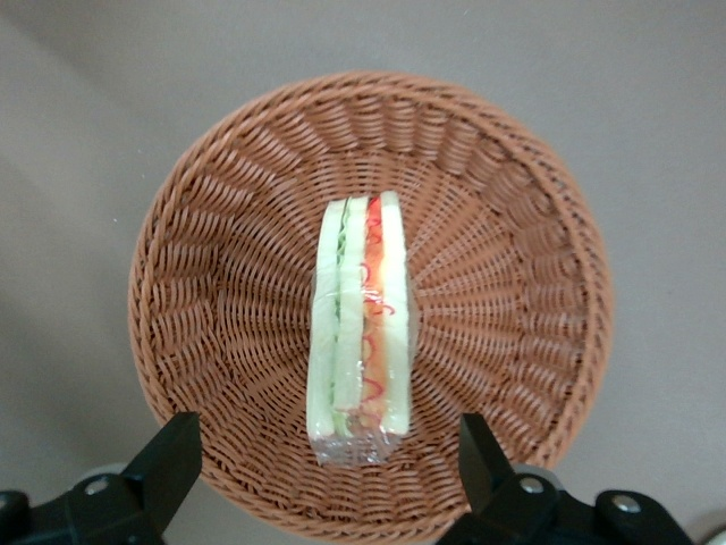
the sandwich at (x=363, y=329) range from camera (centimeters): 21.5
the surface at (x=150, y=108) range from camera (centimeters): 30.8
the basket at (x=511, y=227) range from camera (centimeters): 29.4
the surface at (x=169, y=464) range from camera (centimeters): 12.4
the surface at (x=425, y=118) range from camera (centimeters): 26.1
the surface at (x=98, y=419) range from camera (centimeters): 33.8
